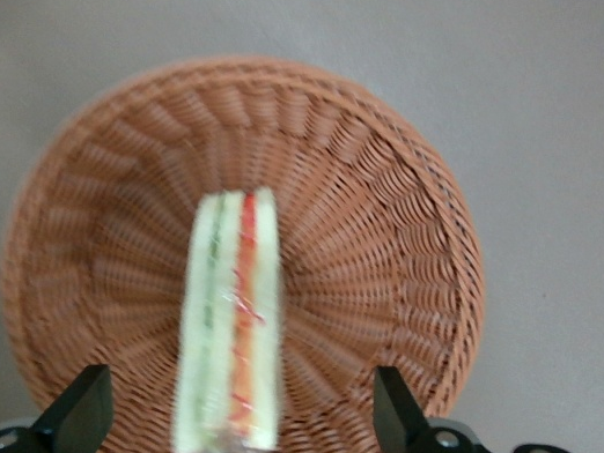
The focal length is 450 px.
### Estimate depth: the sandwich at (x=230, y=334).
0.225 m

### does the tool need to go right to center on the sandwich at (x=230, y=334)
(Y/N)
N

